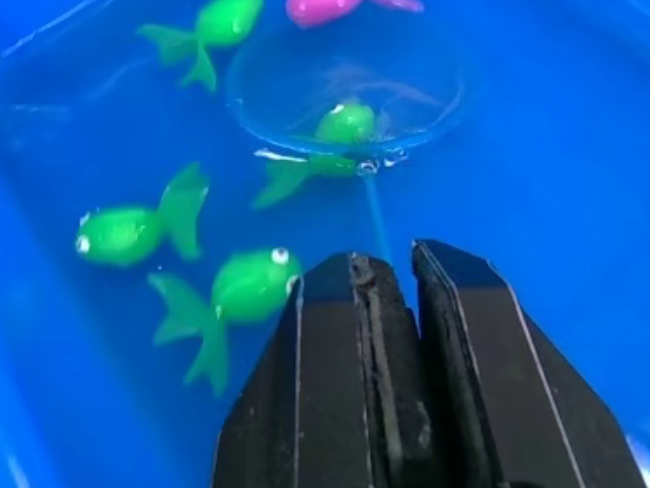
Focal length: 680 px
The spot at 157,30 has a depth from the camera of 0.22 m.
As the crow flies, the spot at 197,370 to the spot at 19,49 is 0.13 m.
Looking through the camera, the spot at 504,80 is about 0.19 m away.
Depth-wise, of the spot at 343,176 and the spot at 19,49, the nearer is the spot at 343,176.
